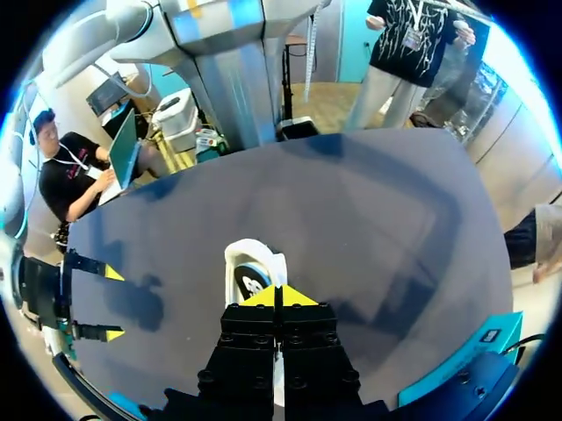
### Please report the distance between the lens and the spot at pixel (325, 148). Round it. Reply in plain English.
Its depth is about 42 centimetres.

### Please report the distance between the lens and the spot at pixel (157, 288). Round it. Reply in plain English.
Its depth is about 31 centimetres.

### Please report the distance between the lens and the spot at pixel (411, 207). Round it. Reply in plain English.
Its depth is about 34 centimetres.

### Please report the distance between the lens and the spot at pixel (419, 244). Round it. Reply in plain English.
Its depth is about 31 centimetres.

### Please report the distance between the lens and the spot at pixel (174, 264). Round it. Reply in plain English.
Its depth is about 33 centimetres.

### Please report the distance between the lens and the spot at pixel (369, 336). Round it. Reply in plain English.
Its depth is about 25 centimetres.

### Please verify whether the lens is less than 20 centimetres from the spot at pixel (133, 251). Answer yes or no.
No.

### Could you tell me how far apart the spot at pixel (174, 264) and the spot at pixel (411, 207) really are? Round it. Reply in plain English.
About 53 centimetres apart.

